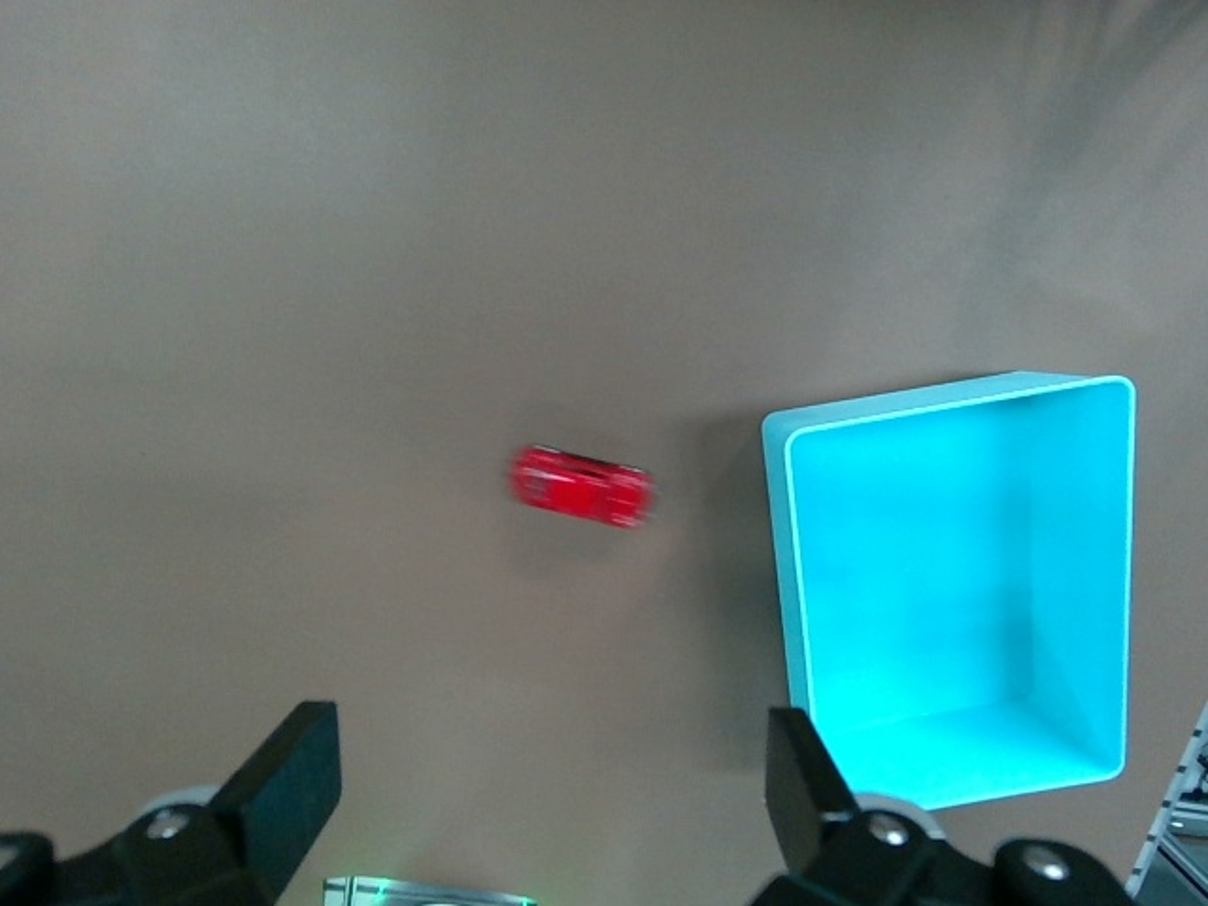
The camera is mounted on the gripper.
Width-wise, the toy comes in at 46 mm.
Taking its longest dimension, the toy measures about 116 mm.
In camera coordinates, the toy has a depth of 565 mm.
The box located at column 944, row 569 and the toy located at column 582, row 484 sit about 324 mm from each other.
